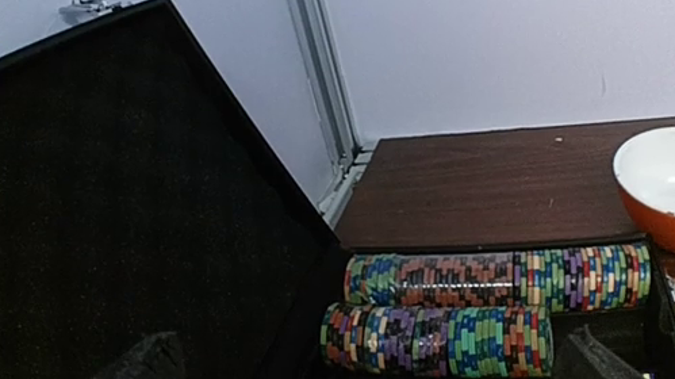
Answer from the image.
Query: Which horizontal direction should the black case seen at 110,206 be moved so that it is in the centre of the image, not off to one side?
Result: Right.
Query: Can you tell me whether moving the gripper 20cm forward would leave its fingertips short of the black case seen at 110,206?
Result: No.
